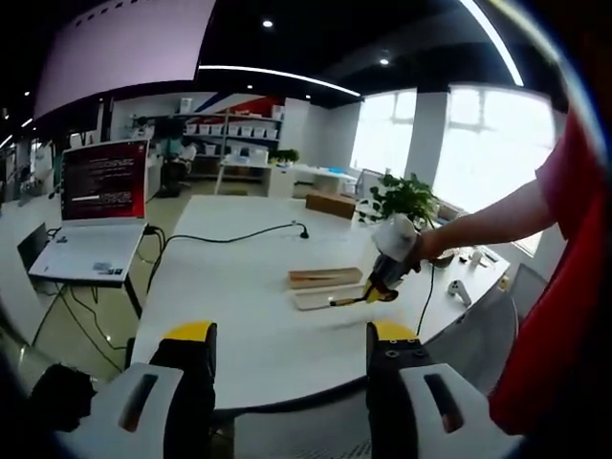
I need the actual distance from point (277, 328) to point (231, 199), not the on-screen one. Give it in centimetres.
approx. 96.3 centimetres
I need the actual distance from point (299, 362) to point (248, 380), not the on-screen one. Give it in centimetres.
approx. 10.4 centimetres
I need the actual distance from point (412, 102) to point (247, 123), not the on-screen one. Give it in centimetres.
approx. 435.0 centimetres
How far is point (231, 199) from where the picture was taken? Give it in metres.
approx. 1.190 metres
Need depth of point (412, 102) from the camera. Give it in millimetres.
approx. 2779 millimetres
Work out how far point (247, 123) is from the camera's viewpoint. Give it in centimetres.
approx. 509.1 centimetres
